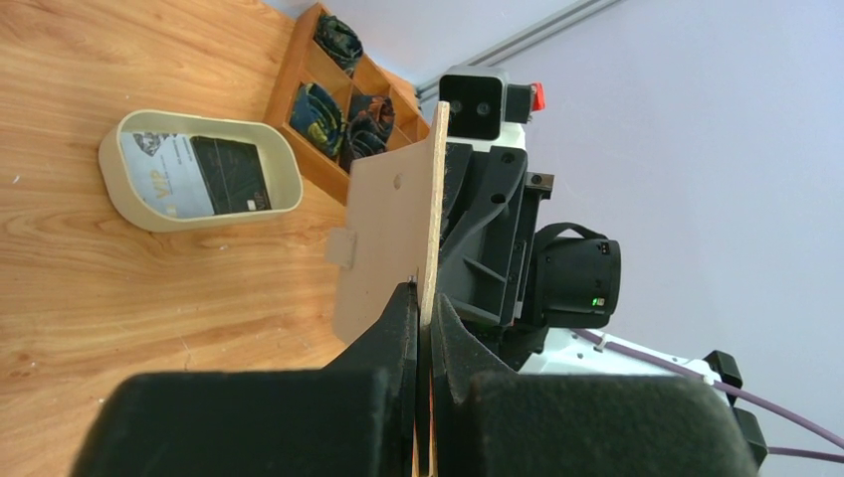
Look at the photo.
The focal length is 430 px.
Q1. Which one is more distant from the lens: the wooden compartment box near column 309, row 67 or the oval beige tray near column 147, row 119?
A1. My answer is the wooden compartment box.

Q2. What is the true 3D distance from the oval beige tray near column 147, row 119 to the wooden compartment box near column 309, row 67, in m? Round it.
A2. 0.26 m or so.

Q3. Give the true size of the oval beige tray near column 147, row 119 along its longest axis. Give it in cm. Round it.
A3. My estimate is 19 cm.

